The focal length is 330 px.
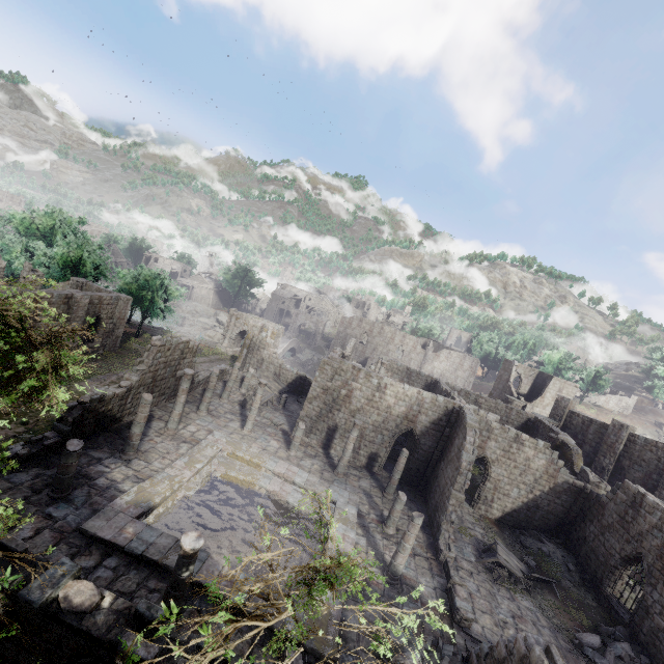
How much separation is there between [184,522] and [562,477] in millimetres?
23731

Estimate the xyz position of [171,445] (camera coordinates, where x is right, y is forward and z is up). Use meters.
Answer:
(-9.12, 18.89, -6.46)

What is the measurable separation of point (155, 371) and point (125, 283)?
22.1 m

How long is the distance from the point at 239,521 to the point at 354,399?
37.8 ft

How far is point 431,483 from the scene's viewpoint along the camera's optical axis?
22672mm

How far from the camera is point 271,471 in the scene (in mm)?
19641

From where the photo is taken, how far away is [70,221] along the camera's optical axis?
151 ft

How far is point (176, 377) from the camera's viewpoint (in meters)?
23.4

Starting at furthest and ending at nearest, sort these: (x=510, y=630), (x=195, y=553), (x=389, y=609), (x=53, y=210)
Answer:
1. (x=53, y=210)
2. (x=510, y=630)
3. (x=195, y=553)
4. (x=389, y=609)

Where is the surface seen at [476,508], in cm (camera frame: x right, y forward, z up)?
(1037, 2378, -1267)

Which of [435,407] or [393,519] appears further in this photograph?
[435,407]

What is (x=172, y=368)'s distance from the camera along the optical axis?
22.5m

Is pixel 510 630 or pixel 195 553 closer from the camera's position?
pixel 195 553

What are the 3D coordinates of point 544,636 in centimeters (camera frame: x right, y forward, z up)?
(958, 1499, -1375)

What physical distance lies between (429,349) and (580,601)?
53667mm

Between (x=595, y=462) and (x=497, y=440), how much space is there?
13299mm

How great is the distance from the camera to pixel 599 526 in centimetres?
2034

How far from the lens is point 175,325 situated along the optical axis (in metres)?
67.5

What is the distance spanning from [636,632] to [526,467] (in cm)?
872

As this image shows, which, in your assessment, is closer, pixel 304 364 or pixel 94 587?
pixel 94 587

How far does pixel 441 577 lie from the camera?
16297 mm

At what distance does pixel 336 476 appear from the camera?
71.9ft

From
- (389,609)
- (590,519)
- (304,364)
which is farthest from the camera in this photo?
(304,364)
